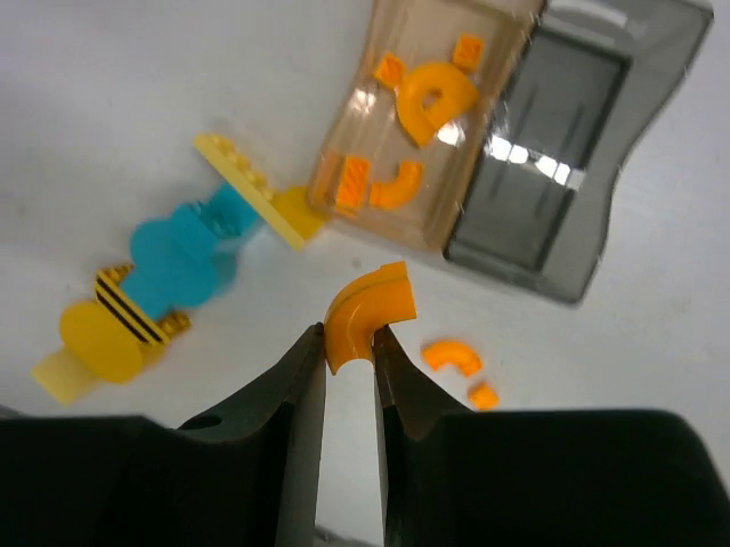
- Quick sanity check: the point at x=64, y=280 more than 200 mm out from the camera?
a: No b: Yes
- b: Yes
- How far does the point at x=553, y=242 lie from the point of view of this shot?
a: 1344 mm b: 634 mm c: 299 mm
- c: 299 mm
- What's farther from the viewpoint: the point at x=631, y=222 or the point at x=78, y=495?
a: the point at x=631, y=222 b: the point at x=78, y=495
- a: the point at x=631, y=222
- Checking: how far is the point at x=78, y=495 from the point at x=64, y=280?
a: 170 mm b: 369 mm c: 800 mm
- b: 369 mm
- does the camera sit more than 110 mm from the point at x=480, y=160
a: Yes b: No
- a: Yes
